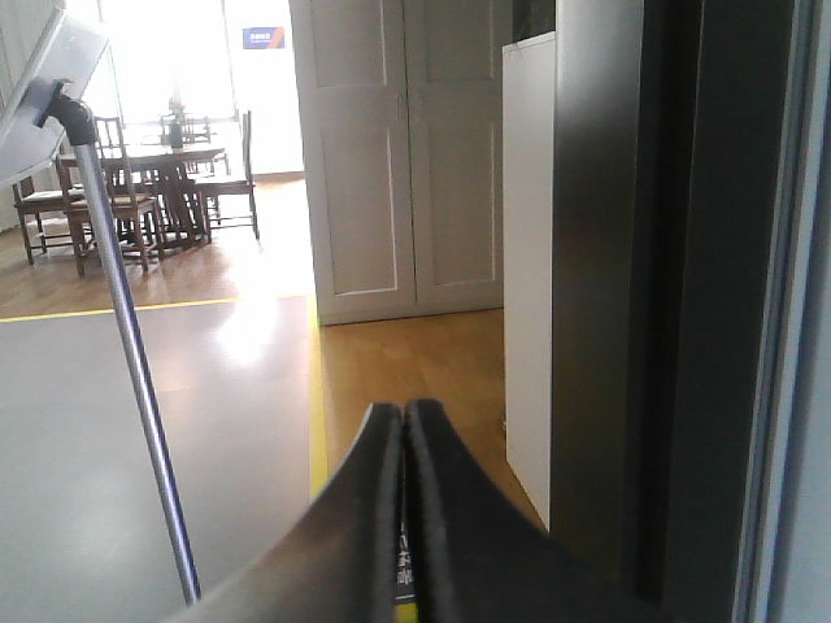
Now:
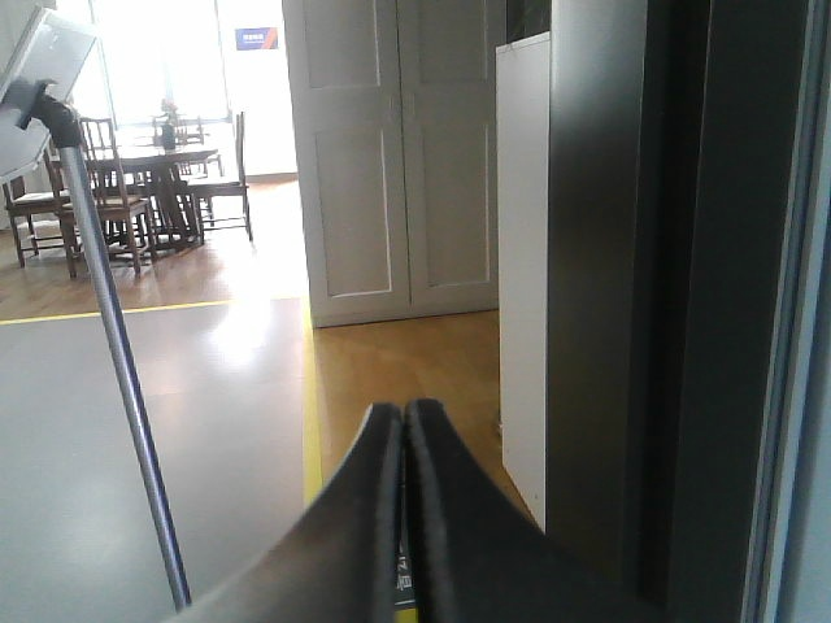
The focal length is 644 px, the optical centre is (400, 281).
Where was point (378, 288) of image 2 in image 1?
[384, 287]
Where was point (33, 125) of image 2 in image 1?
[49, 123]
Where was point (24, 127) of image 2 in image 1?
[40, 126]
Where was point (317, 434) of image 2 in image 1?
[323, 430]
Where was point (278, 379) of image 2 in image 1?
[284, 376]
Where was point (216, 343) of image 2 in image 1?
[223, 340]
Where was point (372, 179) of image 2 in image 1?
[378, 178]
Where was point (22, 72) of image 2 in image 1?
[40, 71]
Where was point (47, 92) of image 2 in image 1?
[63, 91]
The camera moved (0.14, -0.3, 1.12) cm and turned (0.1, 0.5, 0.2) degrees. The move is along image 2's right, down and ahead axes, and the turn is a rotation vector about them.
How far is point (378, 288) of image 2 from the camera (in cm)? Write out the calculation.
Same point in image 1: (384, 287)
Lens distortion: small
With the camera's turn undone = (384, 287) rotated by (-0.1, -0.5, -0.2) degrees = (378, 288)
Disparity in x = 378 - 378 = 0 px, too small to triangulate
Depth: about 253.0 cm
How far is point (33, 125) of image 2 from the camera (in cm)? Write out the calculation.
Same point in image 1: (49, 123)
Lens distortion: small
With the camera's turn undone = (49, 123) rotated by (-0.1, -0.5, -0.2) degrees = (41, 125)
Disparity in x = 41 - 33 = 8 px, too small to triangulate
Depth: about 67.2 cm
